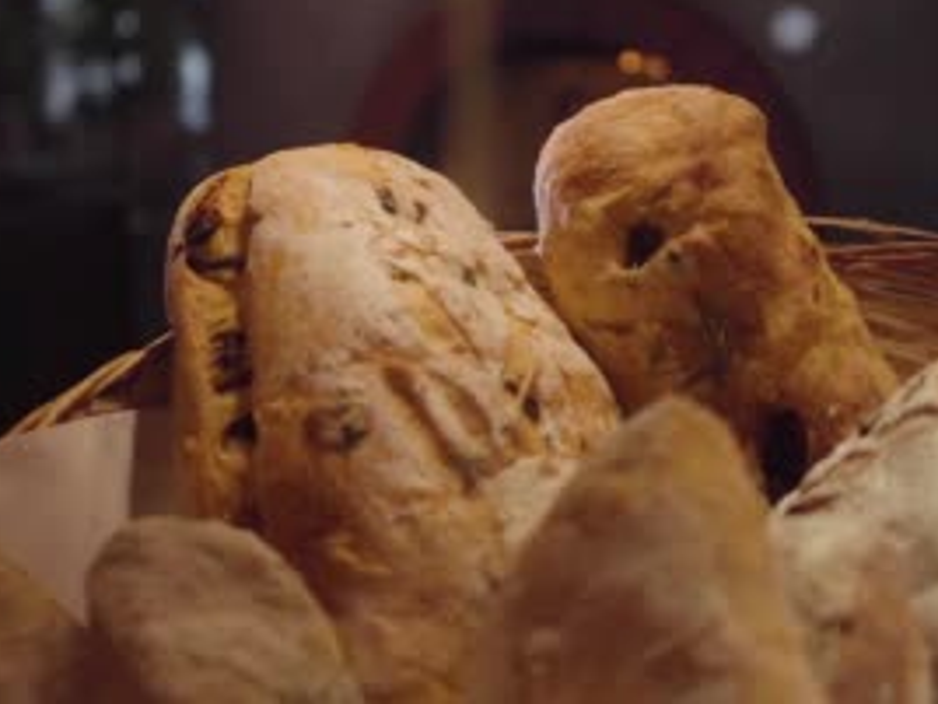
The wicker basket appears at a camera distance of 91.7 centimetres.
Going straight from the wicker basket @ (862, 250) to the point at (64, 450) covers 30.0 centimetres.
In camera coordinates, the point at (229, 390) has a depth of 81.5 centimetres.
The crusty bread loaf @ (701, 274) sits 86.4 centimetres from the camera.
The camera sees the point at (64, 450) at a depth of 80.9 centimetres.
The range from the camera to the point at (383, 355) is 78.6 centimetres.
